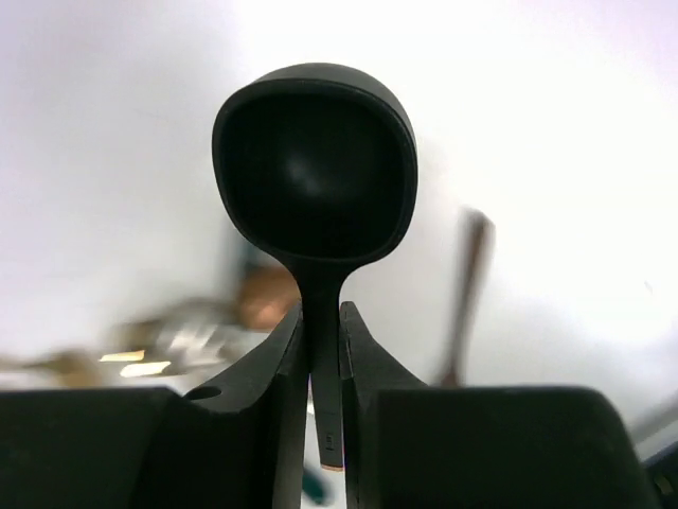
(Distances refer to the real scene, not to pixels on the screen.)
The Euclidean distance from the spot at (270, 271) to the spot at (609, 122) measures 22 cm.
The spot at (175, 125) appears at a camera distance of 24 cm.
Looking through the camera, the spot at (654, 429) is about 29 cm away.
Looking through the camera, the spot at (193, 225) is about 26 cm away.
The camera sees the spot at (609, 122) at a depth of 24 cm.
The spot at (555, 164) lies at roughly 24 cm from the camera.
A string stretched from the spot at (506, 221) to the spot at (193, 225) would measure 19 cm.
